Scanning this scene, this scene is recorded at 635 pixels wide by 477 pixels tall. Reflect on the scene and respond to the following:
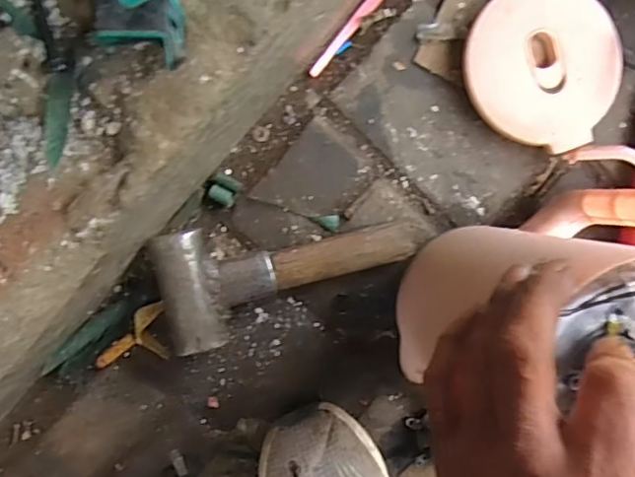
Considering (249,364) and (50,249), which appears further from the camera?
(249,364)

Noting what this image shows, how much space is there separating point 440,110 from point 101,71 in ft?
0.93

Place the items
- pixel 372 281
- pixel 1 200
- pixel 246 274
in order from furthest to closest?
pixel 372 281, pixel 246 274, pixel 1 200

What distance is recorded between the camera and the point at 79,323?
1.360 ft

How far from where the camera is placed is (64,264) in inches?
11.33

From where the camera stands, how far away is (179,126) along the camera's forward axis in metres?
0.27

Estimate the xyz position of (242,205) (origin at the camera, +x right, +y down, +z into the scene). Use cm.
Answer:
(-6.0, -2.6, 44.3)

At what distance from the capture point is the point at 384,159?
0.45 meters

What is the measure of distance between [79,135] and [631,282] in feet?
0.94

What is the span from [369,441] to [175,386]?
0.534 feet

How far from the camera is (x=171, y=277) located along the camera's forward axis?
0.40 meters

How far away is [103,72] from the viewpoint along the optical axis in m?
0.26

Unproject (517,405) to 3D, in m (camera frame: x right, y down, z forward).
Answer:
(0.079, 0.066, 0.219)

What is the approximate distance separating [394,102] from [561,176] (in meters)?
0.16

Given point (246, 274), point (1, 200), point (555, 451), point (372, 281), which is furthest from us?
point (372, 281)

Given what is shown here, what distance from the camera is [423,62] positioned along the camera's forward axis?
0.45m

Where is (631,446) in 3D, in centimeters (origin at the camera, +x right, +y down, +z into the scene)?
(11.8, 7.8, 20.9)

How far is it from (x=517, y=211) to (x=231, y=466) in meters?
0.32

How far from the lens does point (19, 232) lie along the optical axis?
272mm

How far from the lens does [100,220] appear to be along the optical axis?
281 mm

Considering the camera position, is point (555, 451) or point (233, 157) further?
point (233, 157)

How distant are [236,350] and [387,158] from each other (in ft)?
0.65

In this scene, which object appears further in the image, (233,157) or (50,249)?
(233,157)
